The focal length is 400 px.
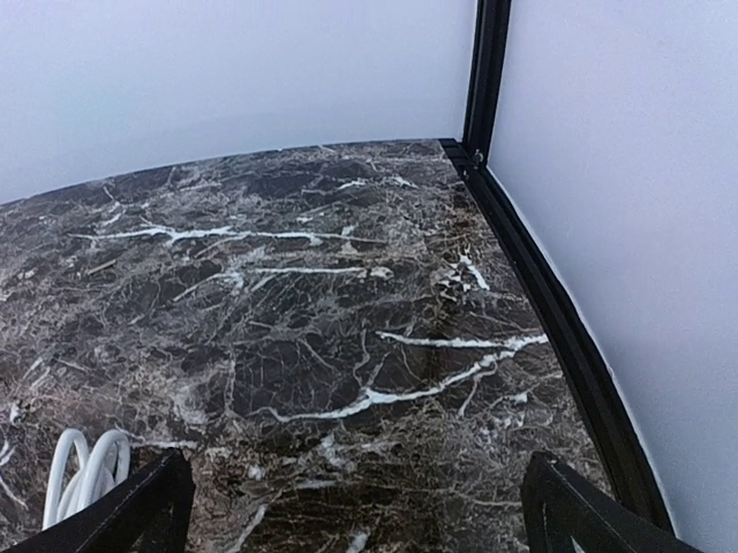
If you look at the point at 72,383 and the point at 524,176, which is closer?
the point at 72,383

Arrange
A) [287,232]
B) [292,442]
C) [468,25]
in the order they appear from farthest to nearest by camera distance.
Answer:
1. [468,25]
2. [287,232]
3. [292,442]

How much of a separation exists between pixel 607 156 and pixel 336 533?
313 mm

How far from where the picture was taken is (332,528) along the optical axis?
0.17 metres

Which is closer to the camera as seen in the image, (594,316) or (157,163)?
(594,316)

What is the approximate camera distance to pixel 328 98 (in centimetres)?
43.7

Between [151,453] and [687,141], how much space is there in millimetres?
371

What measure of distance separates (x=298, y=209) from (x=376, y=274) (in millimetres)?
109

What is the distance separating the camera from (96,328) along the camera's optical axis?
258 mm

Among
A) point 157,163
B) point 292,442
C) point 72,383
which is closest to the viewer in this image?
point 292,442

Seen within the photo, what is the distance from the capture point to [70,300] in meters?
0.28

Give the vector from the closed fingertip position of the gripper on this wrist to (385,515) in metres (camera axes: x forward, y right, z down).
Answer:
(0.081, 0.013, 0.068)

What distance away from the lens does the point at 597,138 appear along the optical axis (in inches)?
10.28

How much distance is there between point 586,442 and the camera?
192mm

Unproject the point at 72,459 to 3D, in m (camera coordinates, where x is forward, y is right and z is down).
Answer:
(0.186, -0.181, 0.114)

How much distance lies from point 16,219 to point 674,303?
2.217ft

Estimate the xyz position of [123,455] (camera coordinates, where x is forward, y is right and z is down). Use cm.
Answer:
(18.3, -13.4, 10.2)

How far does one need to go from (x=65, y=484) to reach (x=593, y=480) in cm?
31.4

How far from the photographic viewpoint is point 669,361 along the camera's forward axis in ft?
0.66

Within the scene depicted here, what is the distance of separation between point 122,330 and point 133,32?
0.34 m

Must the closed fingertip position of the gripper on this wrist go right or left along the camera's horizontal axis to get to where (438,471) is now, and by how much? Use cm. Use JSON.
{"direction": "right", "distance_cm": 4.2}

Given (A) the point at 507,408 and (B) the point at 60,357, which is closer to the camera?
(A) the point at 507,408

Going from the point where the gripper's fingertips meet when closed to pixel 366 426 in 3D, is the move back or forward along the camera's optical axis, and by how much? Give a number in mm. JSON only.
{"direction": "forward", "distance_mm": 117}

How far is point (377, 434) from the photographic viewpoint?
20.7cm

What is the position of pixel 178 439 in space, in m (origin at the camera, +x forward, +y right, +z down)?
(0.202, -0.106, 0.095)

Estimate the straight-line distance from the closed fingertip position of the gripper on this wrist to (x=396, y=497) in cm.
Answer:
10.9

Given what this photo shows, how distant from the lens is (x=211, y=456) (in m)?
0.20
